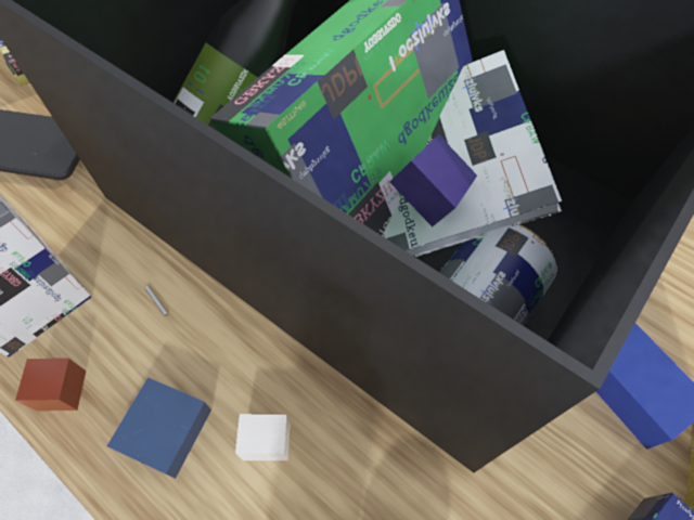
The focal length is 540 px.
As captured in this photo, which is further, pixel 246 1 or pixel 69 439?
pixel 246 1

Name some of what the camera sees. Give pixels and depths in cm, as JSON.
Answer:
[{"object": "block", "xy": [262, 438], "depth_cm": 37.3}]

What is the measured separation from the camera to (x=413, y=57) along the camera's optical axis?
0.389m

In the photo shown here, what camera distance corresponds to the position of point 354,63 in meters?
0.349

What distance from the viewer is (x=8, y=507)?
1.101 meters

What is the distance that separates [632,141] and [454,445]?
0.297 meters

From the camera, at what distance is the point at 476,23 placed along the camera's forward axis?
1.546 ft

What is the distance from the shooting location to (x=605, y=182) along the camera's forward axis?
50.8 centimetres

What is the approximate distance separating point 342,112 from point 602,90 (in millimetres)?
234

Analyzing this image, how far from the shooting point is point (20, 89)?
22.62 inches

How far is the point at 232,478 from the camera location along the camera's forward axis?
0.388m

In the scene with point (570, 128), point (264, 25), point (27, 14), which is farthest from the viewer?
point (570, 128)

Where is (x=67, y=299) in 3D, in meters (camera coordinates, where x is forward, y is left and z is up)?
(0.436, 0.225, -0.032)

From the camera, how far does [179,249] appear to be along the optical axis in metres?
0.468

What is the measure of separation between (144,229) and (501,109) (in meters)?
0.323

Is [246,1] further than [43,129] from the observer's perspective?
No

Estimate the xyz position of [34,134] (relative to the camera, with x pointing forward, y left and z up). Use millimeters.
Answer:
(533, 308, 123)

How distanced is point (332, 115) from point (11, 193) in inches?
13.69
